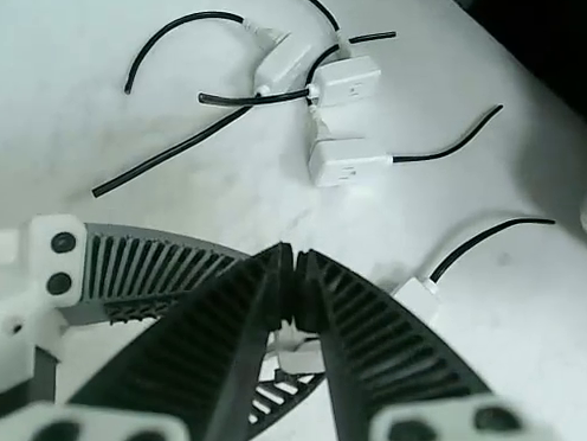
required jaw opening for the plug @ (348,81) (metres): 0.033
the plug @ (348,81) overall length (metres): 0.055
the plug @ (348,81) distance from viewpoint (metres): 0.395
